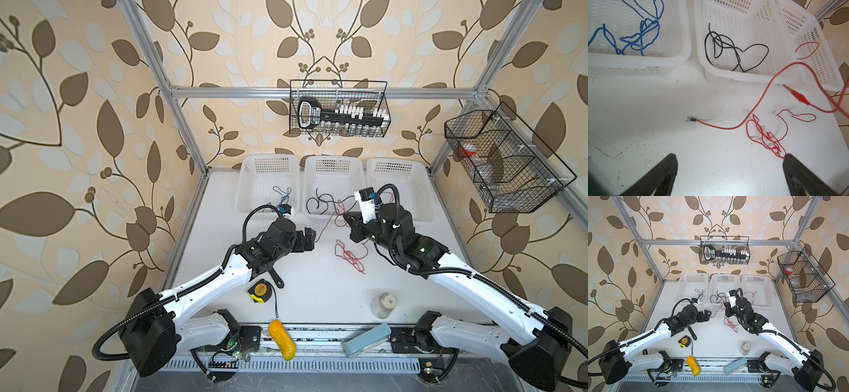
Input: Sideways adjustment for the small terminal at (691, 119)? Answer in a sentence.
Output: The left-right offset of the small terminal at (691, 119) with respect to the end effector is 9 cm left.
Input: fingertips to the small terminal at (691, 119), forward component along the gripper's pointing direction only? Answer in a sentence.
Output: For the fingertips to be even with the small terminal at (691, 119), the arm must advance 14 cm.
